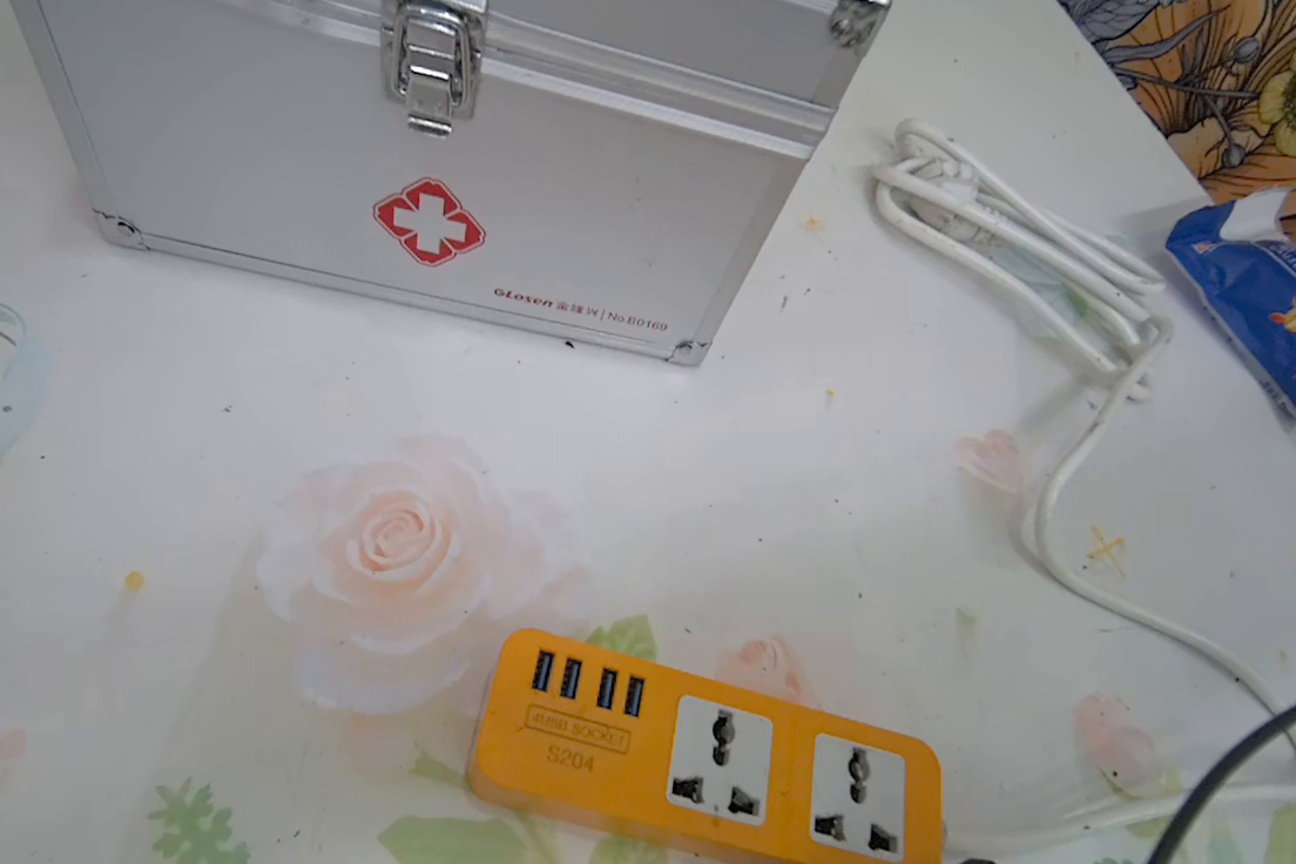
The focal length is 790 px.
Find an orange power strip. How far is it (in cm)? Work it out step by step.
Location: (632, 747)
Endpoints: (485, 708), (940, 823)
Apparent span = sqrt((940 - 485)^2 + (823 - 708)^2) = 469 px
Actual span: about 15.9 cm
Depth = focal length * actual span / apparent span = 790 * 15.9 / 469 = 26.8 cm
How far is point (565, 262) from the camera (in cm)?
31.4
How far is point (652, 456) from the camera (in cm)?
34.3
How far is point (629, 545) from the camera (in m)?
0.324
